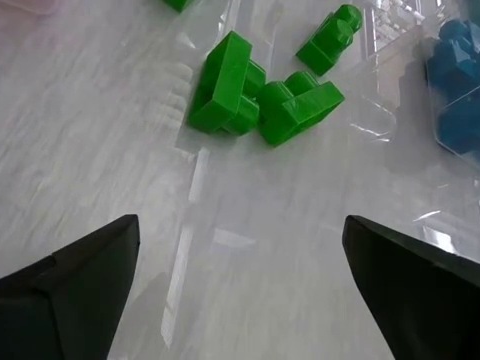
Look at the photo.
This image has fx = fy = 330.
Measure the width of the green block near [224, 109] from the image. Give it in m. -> About 0.042 m, judging by the image.
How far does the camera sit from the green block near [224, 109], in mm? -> It's about 193 mm away.
